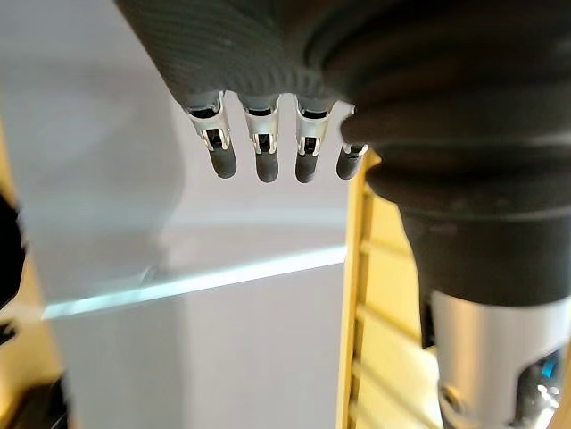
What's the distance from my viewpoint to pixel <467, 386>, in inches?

3.1

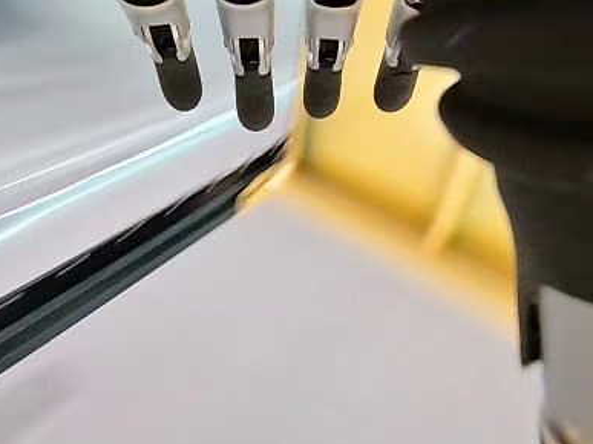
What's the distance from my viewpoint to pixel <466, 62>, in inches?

2.5

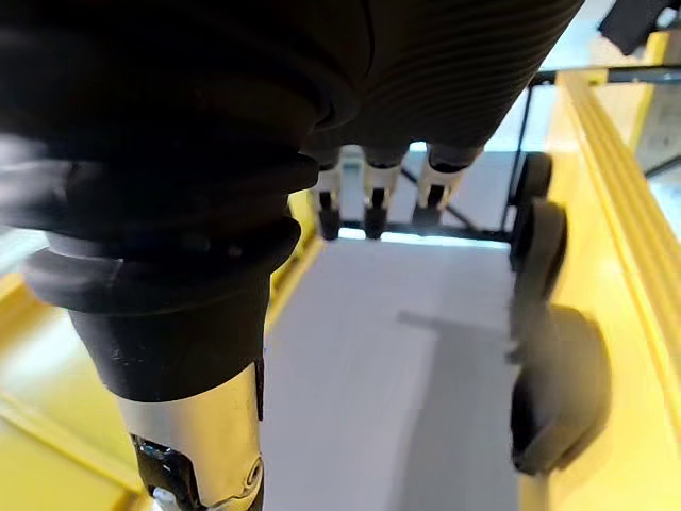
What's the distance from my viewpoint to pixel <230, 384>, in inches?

2.8

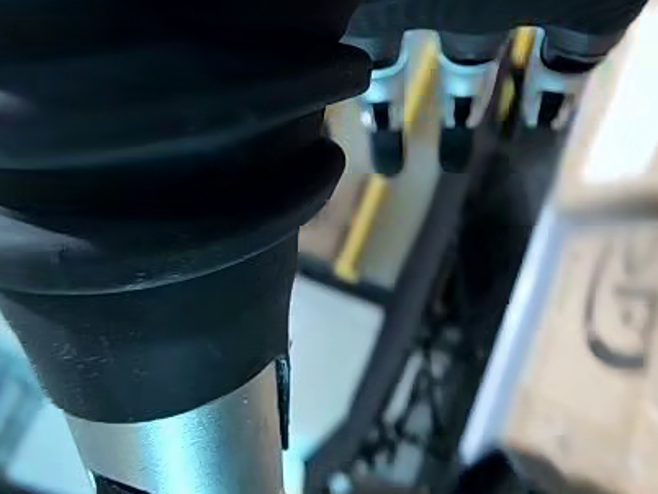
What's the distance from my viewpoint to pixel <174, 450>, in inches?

2.9

